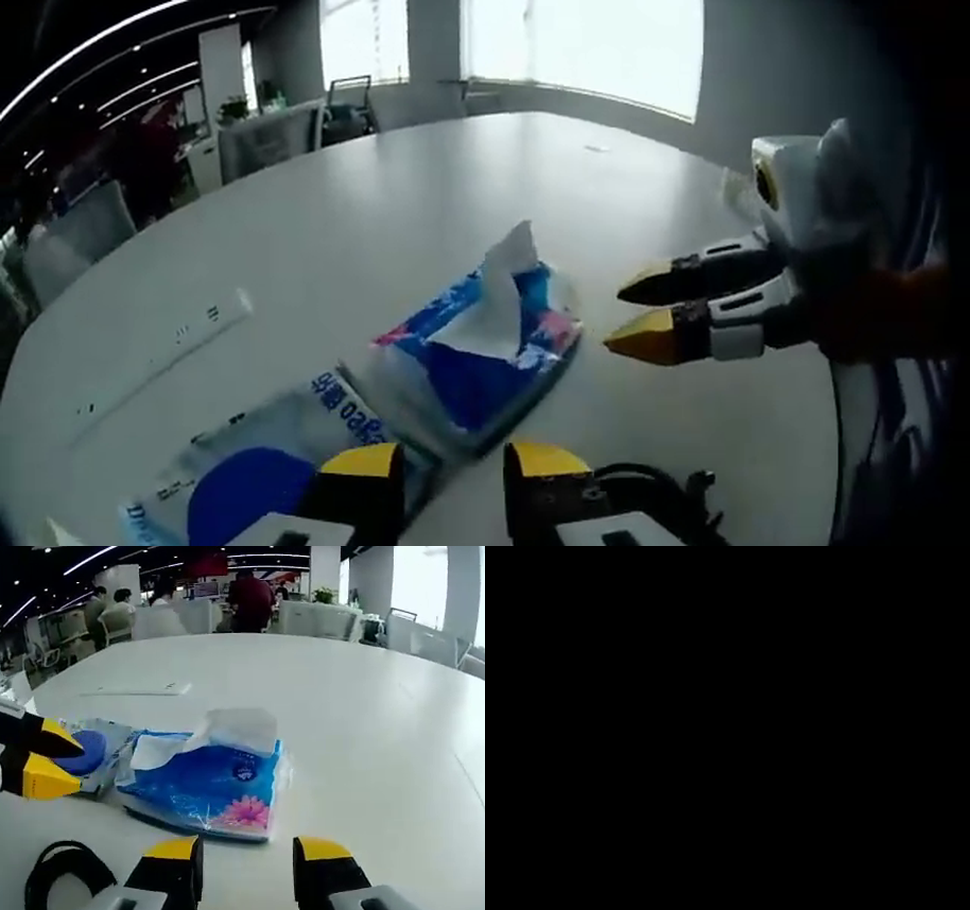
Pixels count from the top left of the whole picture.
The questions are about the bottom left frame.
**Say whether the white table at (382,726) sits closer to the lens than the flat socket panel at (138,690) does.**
yes

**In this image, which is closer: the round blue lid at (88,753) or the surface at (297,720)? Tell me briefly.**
The round blue lid at (88,753), it seems.

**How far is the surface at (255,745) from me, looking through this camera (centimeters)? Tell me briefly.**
Somewhere near 17.6 centimeters.

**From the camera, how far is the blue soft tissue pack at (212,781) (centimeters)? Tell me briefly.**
Somewhere near 18.1 centimeters.

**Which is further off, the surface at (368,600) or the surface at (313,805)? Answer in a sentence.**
The surface at (368,600) is further away.

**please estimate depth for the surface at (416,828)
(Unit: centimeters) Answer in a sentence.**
It's roughly 15.0 centimeters from the lens.

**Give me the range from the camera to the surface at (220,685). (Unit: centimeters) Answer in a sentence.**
The surface at (220,685) sits about 41.5 centimeters away.

